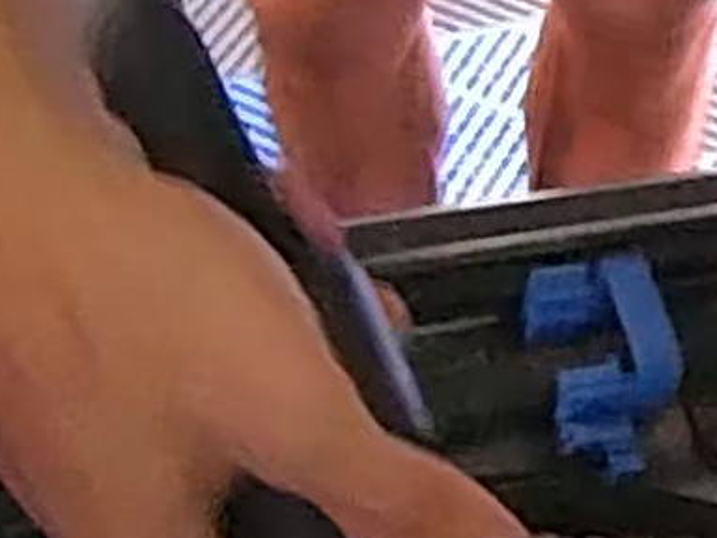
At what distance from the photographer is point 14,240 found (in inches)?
9.86

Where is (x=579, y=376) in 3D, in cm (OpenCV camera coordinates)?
(7.3, 3.5, 47.1)

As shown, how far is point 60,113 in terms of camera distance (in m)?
0.255

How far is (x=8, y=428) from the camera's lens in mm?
265

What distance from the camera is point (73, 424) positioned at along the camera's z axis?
25.5 cm

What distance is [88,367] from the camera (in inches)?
9.80

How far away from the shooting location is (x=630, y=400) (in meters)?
0.468

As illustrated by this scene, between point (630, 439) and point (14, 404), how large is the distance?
0.254 metres

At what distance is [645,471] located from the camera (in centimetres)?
46.0

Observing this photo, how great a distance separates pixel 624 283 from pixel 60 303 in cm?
27.0

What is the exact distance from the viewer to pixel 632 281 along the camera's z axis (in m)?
0.480

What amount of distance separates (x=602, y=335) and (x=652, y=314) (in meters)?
0.021

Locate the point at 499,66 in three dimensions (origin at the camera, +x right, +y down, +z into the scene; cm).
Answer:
(13.1, -18.8, 134.1)

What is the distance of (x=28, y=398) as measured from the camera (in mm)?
256

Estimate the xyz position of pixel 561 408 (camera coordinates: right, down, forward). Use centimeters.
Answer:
(6.7, 4.6, 47.1)
